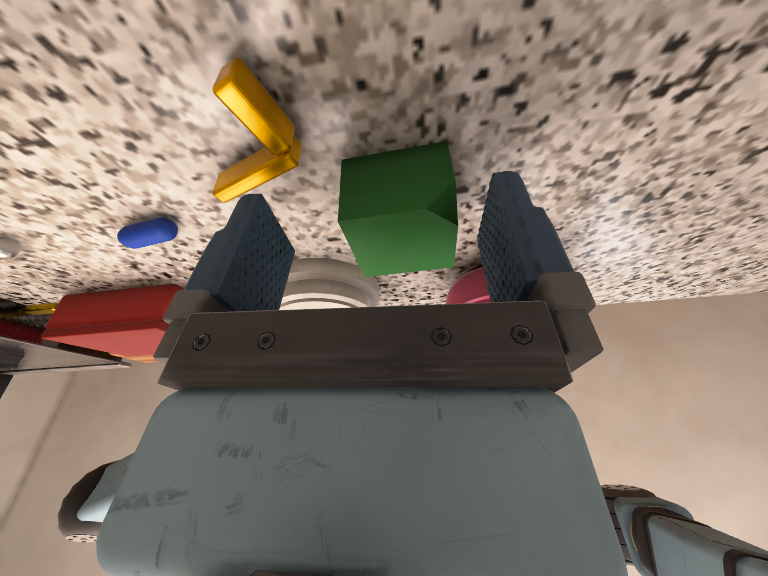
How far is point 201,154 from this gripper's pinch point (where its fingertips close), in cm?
9.1

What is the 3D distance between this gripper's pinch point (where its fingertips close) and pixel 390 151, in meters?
0.035

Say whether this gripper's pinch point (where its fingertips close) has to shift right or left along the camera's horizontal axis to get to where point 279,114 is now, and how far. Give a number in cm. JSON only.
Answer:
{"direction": "left", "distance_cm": 4.0}

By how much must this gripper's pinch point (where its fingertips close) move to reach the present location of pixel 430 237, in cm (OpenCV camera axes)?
(2.5, 0.9, 0.3)

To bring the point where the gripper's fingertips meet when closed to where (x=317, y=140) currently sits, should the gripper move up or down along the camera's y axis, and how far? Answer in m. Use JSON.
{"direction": "up", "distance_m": 0.036}

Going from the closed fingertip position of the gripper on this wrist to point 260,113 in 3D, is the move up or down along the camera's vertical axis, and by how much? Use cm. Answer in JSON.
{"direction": "up", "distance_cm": 3.2}

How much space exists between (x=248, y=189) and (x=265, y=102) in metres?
0.041

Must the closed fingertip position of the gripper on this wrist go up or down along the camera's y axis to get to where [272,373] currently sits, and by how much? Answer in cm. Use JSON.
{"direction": "down", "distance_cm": 5.3}

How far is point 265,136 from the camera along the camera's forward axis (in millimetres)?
108

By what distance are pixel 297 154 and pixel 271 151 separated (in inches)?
0.46

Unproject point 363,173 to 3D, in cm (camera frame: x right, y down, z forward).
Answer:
(-1.0, -5.4, 12.9)

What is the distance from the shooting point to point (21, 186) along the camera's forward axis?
0.145 metres

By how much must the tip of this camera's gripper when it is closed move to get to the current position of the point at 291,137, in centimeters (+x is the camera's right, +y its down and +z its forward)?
(-3.6, -3.1, -1.2)

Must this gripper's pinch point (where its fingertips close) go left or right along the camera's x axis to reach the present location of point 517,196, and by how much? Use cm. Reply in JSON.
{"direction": "right", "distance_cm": 5.0}

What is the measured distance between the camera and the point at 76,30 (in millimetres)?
90

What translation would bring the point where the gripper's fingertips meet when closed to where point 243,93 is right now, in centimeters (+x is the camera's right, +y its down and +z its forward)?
(-4.6, -3.5, -3.2)

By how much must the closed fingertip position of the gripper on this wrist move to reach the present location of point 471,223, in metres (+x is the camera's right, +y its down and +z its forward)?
(0.061, -0.010, 0.055)

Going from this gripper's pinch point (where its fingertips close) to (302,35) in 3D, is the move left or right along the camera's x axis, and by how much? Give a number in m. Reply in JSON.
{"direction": "left", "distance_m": 0.025}

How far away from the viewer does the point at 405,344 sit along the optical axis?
2.50 inches
